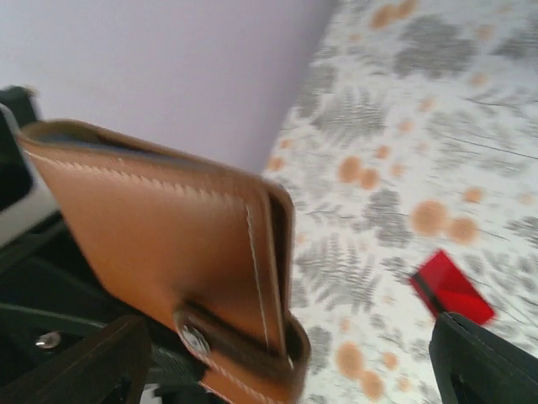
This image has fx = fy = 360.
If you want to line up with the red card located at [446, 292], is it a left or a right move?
right
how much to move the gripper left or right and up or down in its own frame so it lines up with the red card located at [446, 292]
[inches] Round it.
right 6, then down 7
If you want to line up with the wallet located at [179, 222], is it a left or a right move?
left
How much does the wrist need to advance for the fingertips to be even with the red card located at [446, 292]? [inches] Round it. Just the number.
9
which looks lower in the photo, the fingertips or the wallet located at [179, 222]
the fingertips
